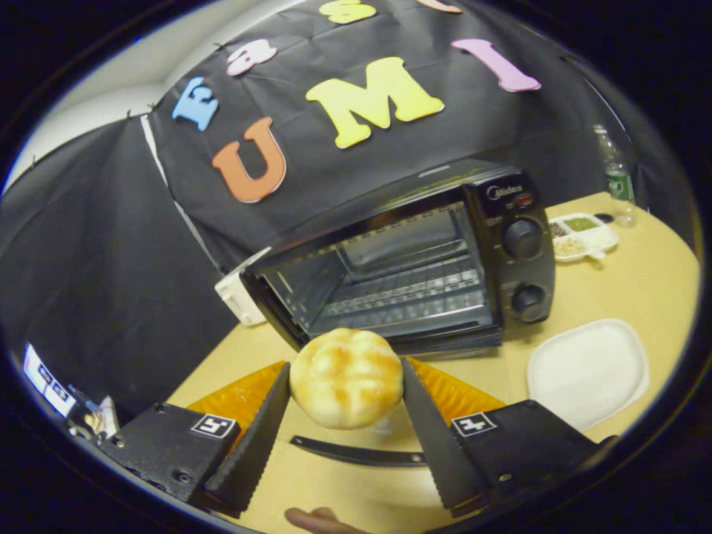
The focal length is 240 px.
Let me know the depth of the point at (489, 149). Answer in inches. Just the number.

19.2

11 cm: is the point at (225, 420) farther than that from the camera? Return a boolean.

False

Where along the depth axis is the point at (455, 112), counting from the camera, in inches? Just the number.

18.5

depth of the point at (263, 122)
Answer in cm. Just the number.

62.1

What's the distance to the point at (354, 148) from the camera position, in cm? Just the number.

61.1

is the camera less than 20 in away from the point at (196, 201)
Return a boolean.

False

